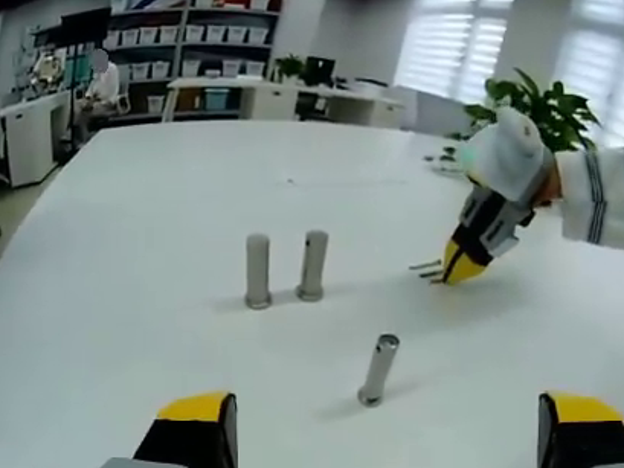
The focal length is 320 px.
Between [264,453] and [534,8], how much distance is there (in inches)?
137.01

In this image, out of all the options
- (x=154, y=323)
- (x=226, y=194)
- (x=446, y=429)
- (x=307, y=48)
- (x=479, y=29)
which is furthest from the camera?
(x=307, y=48)

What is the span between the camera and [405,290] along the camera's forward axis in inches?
13.07

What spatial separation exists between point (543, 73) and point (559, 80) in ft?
0.559

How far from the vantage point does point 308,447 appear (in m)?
0.174

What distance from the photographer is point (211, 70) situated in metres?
4.422

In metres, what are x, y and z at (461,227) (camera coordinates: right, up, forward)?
(0.165, 0.008, 0.333)

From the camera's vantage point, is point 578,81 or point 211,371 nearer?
point 211,371

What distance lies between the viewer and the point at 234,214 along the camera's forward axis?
0.439m

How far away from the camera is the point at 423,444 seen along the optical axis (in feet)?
0.579

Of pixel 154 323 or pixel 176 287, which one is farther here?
pixel 176 287

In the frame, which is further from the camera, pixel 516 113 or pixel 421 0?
pixel 421 0

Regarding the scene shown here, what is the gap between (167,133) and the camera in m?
0.818

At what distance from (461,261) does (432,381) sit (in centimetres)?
15.2

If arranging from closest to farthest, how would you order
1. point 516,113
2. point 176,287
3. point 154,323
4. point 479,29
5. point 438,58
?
point 516,113 → point 154,323 → point 176,287 → point 479,29 → point 438,58

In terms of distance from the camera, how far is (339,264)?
0.363 m

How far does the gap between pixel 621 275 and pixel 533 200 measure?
473 mm

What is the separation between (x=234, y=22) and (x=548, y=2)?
4.250 m

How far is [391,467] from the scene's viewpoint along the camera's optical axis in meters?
0.162

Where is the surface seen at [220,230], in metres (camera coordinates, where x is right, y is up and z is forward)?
(-0.116, 0.005, 0.397)

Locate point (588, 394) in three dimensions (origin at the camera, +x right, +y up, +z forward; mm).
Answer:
(260, -156, 199)

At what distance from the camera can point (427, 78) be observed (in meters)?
3.482

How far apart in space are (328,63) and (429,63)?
123.6 centimetres
